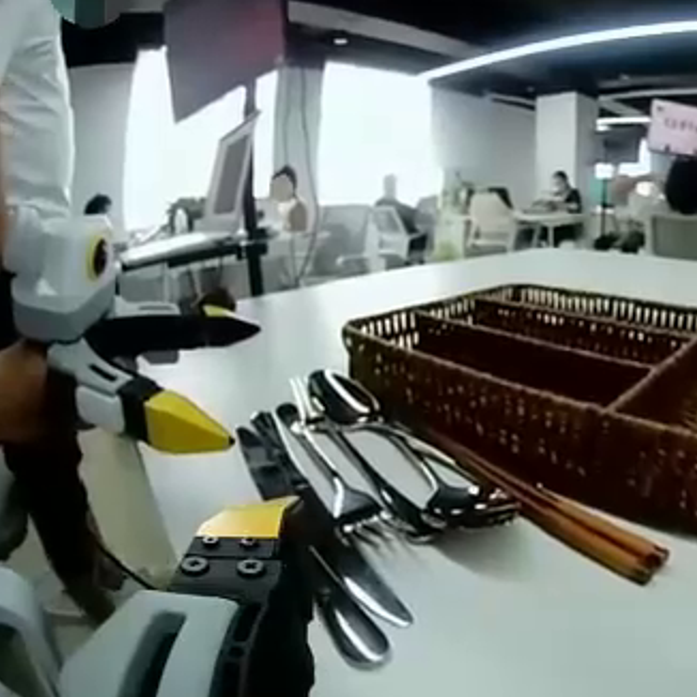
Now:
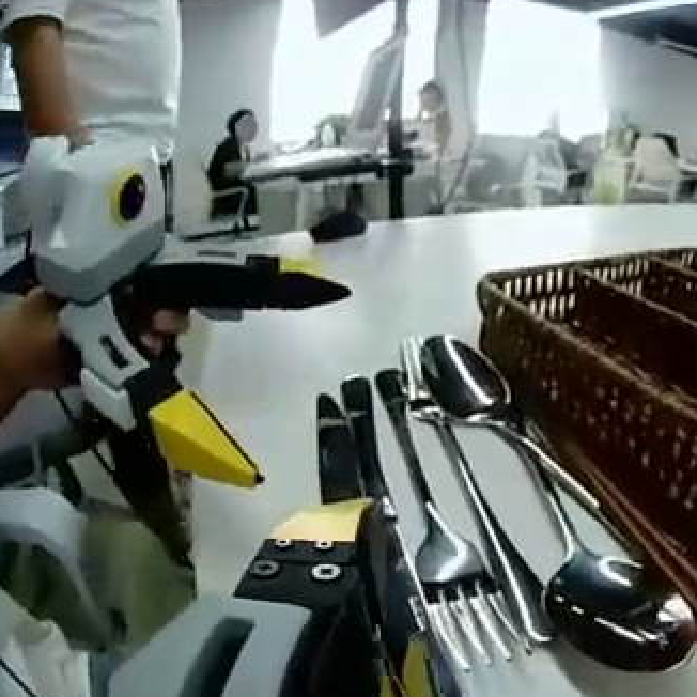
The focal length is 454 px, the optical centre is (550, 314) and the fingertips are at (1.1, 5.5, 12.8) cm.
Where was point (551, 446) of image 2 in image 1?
[415, 432]
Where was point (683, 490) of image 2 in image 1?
[508, 439]
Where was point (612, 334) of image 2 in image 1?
[448, 351]
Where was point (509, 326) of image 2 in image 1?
[370, 356]
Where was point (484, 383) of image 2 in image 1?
[359, 398]
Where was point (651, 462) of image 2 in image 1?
[485, 429]
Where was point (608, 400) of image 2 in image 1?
[453, 391]
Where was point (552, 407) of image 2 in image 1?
[410, 408]
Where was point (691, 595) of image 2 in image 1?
[526, 499]
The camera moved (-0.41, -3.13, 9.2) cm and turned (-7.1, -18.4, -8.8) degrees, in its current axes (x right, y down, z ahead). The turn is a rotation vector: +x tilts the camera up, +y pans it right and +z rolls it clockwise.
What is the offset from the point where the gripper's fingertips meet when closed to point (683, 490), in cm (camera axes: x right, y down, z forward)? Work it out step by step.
Same point in image 1: (508, 439)
Lens distortion: too large to triangulate
Estimated depth ~ 16.9 cm
Right of the camera ~ 5.4 cm
Down from the camera ~ 7.2 cm
From the fingertips = (right, down, depth) - fingertips = (5.4, 7.2, 16.9) - (1.1, 5.5, 12.8) = (4.3, 1.7, 4.1) cm
Between the fingers? no
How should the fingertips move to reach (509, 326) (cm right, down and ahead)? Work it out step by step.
Same point in image 1: (370, 356)
Lens distortion: small
Corrected for the turn = (370, 356) rotated by (7.1, 18.4, 8.8) degrees = (524, 283)
Shift in y = 283 - 326 = -43 px
Pixels from centre = 283 - 314 = -31 px
Depth = (focal length * move down - pixels from centre * move ahead) / shift = (454 * (-3.13) - (-31) * 9.2) / (-43) = (-1421.02 - (-285.2)) / (-43) = -1135.82 / (-43) = 26.4 cm
Right of the camera = (x - centre x) * depth / focal length = (509 - 550) * 26.4 / 454 = -2.4 cm
Down from the camera = (y - centre y) * depth / focal length = (326 - 314) * 26.4 / 454 = 0.7 cm
From the fingertips = (right, down, depth) - fingertips = (-2.4, 0.7, 26.4) - (1.1, 5.5, 12.8) = (-3.5, -4.8, 13.6) cm
Between the fingers? no
